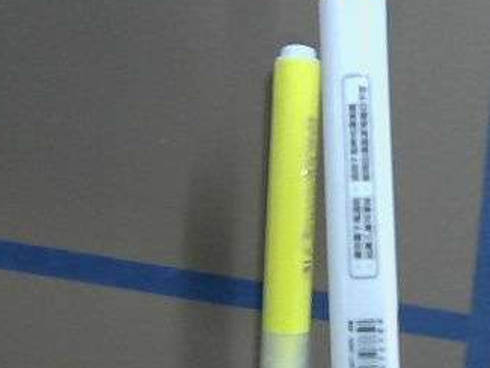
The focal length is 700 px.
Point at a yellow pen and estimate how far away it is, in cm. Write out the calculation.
Location: (296, 97)
Edges: (266, 241), (313, 244)
Size in the image = √((313 - 266)² + (244 - 241)²) = 47 px
Actual size ≈ 1.6 cm
Depth = focal length × actual size / size in the image = 700 × 1.6 / 47 = 23.8 cm
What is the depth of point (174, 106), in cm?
24.8
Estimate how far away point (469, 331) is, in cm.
24.4
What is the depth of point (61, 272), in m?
0.24
